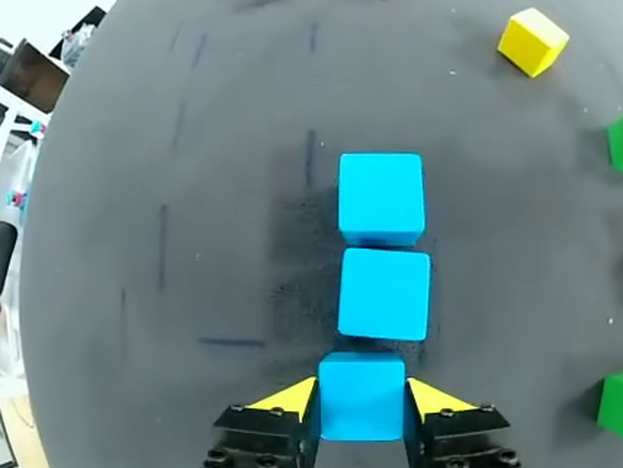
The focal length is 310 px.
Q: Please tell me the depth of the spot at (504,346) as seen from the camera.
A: 10.9 centimeters
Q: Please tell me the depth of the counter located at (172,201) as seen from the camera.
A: 15.8 centimeters
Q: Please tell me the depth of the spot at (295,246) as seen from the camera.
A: 13.8 centimeters
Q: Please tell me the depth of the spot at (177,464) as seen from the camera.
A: 12.7 centimeters
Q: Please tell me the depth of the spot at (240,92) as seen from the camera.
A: 16.4 centimeters
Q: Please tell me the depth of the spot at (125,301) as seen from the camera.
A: 15.2 centimeters
